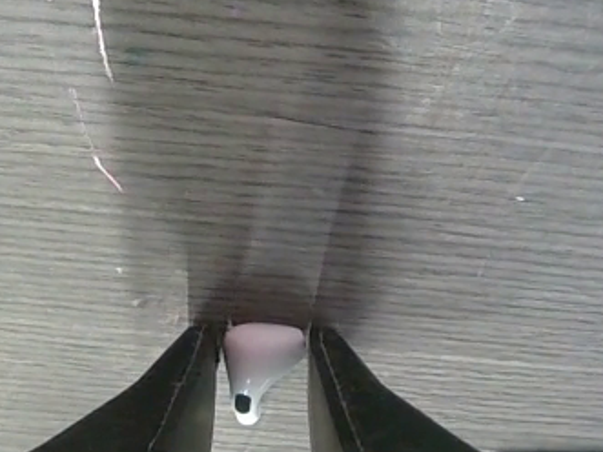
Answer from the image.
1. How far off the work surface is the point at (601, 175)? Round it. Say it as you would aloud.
Zero centimetres
